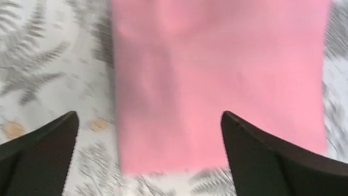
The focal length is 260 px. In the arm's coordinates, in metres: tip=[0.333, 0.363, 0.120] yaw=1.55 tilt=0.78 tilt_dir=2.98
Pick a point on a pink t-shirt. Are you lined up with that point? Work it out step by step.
Pink t-shirt: pixel (217, 41)
Spot straight below the gripper: (136, 93)
Error right in the picture ≈ 0.076 m
Error up in the picture ≈ 0.050 m
Picture right, in the arm's axes = (cos(yaw), sin(yaw)) = (cos(1.55), sin(1.55)) = (0.021, 1.000)
Picture up, in the arm's axes = (-sin(yaw), cos(yaw)) = (-1.000, 0.021)
Move = error right × picture right + error up × picture up = 0.076 × (0.021, 1.000) + 0.050 × (-1.000, 0.021) = (-0.048, 0.077) m
Goal = tip + move = (0.333, 0.363) + (-0.048, 0.077) = (0.285, 0.440) m
Length of the move = √((-0.048)² + 0.077²) = 0.091 m
Lined up (within 0.02 m)? 0.091 ≥ 0.02, so no
